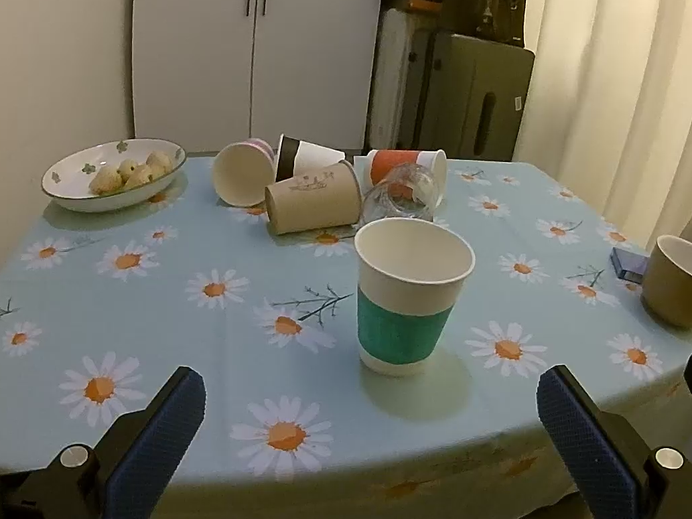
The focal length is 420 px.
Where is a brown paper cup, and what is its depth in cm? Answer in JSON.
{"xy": [321, 199], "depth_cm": 39.8}
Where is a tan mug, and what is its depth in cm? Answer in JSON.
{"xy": [685, 280], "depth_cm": 32.1}
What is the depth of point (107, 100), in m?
1.169
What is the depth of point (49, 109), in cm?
74.7
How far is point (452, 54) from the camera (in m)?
1.169
